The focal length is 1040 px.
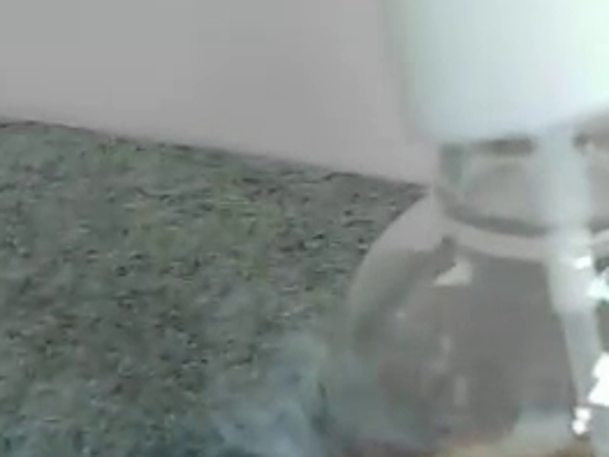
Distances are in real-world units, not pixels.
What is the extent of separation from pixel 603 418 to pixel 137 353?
135mm

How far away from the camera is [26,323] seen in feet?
0.76

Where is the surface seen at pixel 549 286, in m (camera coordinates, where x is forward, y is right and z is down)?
(0.100, 0.024, 0.006)

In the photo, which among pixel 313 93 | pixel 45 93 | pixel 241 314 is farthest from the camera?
pixel 45 93

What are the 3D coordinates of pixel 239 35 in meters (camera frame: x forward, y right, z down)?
(0.263, -0.016, -0.048)

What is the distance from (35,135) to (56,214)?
0.04 meters

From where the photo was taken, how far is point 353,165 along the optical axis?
0.27 meters

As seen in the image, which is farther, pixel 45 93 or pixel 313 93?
pixel 45 93

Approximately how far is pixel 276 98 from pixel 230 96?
1.3cm

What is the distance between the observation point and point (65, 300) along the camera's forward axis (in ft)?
0.77

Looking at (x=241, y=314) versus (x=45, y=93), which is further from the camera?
(x=45, y=93)

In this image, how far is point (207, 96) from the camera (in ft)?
0.91

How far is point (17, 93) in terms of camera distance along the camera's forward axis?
0.975 feet

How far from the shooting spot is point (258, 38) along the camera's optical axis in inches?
10.29

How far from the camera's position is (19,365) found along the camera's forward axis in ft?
0.72

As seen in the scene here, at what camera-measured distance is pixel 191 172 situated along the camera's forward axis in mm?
276

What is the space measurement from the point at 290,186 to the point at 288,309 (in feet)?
0.16
